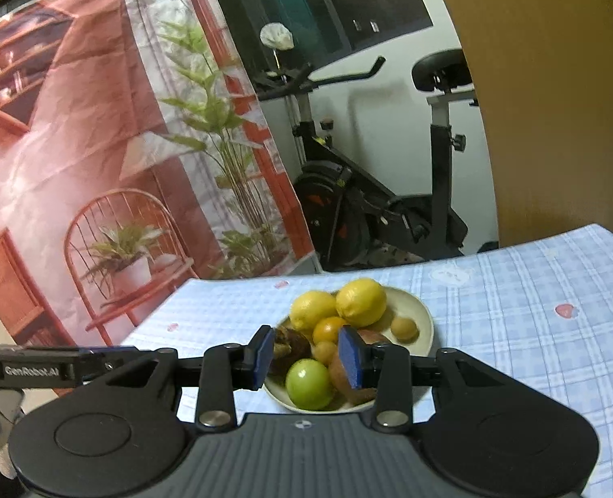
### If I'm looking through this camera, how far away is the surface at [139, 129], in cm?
Approx. 82.2 cm

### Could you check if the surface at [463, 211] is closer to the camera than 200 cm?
Yes

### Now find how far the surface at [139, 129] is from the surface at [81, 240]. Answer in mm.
Approx. 403 mm

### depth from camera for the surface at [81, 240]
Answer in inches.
Approx. 29.3 in

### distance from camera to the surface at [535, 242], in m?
Approx. 0.356 m

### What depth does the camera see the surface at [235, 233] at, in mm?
Approx. 1093 mm

